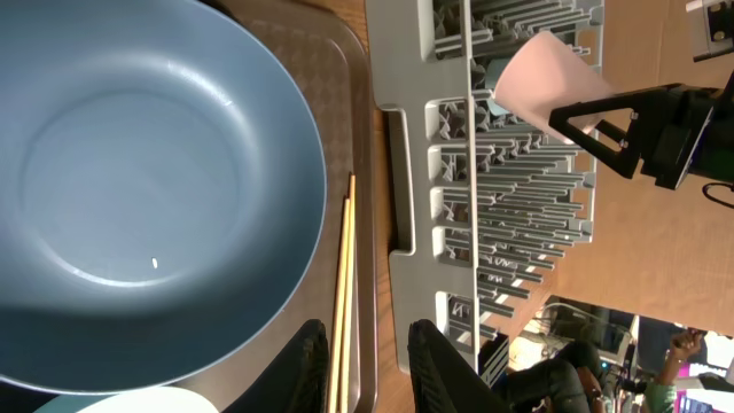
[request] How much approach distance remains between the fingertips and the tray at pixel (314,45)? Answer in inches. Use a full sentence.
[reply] Counting only the direction the gripper points, the tray at pixel (314,45) is ahead of the jaw tips by 10.3 inches.
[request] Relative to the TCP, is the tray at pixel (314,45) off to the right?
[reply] No
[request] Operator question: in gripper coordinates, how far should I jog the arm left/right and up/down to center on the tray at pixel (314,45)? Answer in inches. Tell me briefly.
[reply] You'd move 1.8 inches left and 2.3 inches up.
